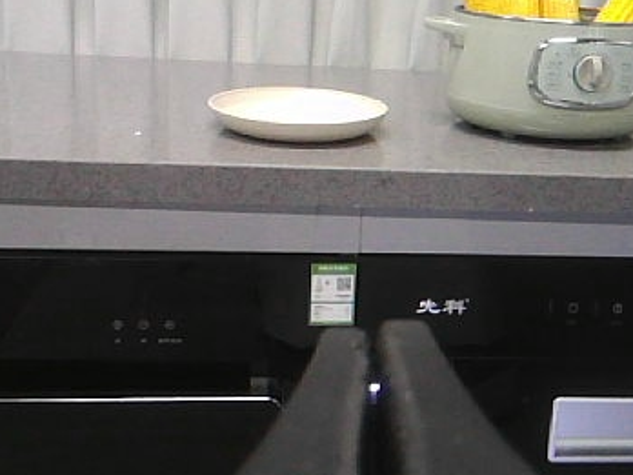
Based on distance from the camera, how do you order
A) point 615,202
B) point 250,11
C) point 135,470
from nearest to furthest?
point 615,202 → point 135,470 → point 250,11

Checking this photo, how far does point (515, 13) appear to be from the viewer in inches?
41.74

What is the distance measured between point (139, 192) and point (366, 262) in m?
0.221

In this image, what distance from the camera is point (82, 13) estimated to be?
1.405m

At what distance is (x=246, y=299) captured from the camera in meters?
0.874

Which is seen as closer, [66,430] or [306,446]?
[306,446]

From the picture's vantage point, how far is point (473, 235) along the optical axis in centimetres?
85.4

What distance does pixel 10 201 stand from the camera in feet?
2.709

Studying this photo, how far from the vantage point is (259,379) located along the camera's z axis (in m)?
0.899

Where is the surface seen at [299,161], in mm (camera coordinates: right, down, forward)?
(-16, -71, 842)

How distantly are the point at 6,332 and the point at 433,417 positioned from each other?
0.836 m

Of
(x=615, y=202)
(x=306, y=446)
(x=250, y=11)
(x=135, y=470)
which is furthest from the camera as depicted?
(x=250, y=11)

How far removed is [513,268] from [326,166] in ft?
0.685

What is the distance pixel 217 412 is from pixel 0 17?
0.818 m

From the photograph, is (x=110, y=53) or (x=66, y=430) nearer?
(x=66, y=430)

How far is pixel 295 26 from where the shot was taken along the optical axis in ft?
4.670

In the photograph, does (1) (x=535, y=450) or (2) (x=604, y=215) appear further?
(1) (x=535, y=450)

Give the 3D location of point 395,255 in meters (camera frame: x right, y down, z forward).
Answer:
(0.076, 0.018, 0.861)

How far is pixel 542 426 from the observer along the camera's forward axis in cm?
91.3

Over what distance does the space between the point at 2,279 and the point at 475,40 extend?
531 mm

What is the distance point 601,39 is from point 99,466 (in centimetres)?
65.3

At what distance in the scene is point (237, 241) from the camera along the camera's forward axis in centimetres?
85.1

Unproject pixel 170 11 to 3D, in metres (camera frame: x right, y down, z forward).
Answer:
(-0.229, -0.353, 1.403)
